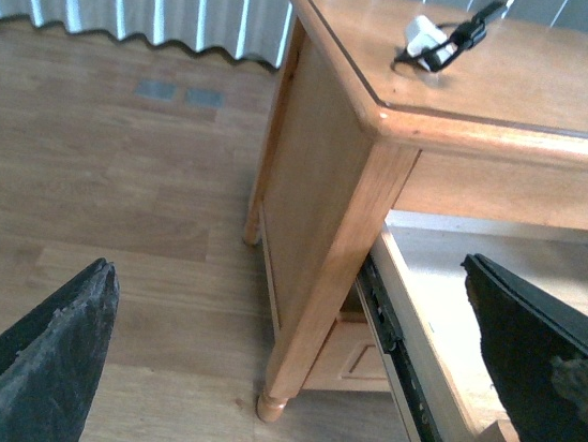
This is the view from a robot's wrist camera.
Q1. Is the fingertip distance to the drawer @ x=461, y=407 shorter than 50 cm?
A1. yes

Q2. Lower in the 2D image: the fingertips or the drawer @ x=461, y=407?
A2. the drawer @ x=461, y=407

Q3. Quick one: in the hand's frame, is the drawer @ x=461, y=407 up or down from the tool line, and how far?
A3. down 17.8 cm

